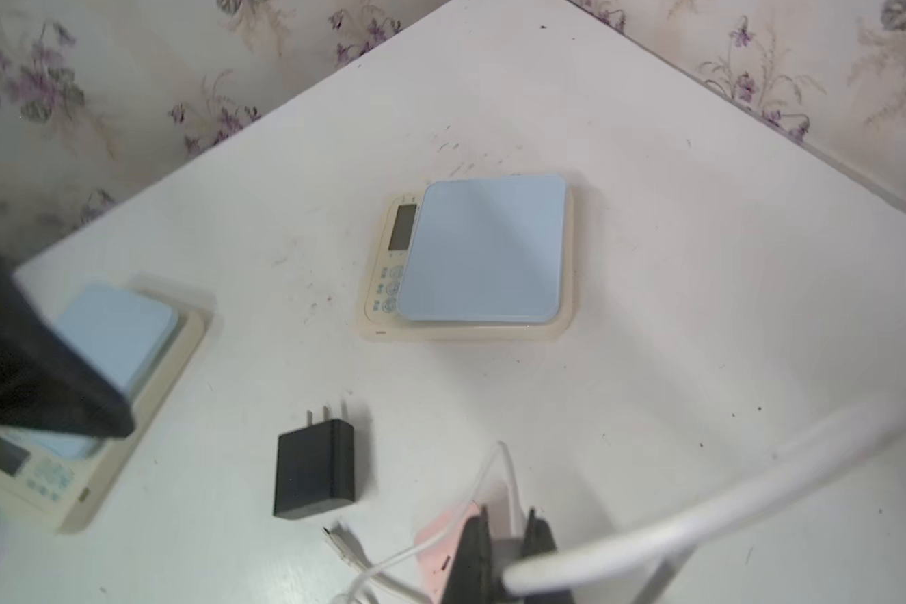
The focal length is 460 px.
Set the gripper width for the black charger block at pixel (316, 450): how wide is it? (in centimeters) 5.2 cm
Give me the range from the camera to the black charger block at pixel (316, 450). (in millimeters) 314 mm
